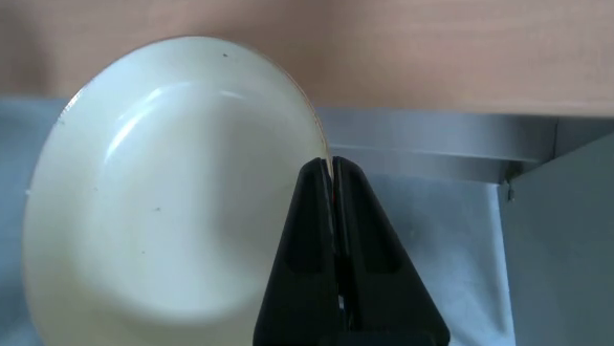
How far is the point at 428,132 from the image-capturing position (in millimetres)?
530

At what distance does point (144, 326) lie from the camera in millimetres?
155

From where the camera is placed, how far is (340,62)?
0.20m

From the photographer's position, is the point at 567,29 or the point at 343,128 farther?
the point at 343,128

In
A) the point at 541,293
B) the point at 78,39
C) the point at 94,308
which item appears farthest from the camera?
the point at 541,293

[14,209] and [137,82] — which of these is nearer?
[137,82]

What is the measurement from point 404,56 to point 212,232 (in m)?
0.14

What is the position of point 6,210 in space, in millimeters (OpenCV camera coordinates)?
(-503, 62, 577)

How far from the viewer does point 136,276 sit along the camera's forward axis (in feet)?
0.53

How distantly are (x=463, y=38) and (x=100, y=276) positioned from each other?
218 millimetres

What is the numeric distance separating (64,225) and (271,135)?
10.5cm

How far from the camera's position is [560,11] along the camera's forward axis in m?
0.17

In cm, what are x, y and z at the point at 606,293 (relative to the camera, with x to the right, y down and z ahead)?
(25.8, 10.4, 29.9)

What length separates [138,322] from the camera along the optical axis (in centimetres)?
15.5

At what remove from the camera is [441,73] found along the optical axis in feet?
0.61

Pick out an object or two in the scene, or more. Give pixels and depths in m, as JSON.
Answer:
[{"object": "cupboard door", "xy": [573, 251], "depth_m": 0.359}]

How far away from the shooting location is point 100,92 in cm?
16.2

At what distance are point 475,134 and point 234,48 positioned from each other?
1.477ft
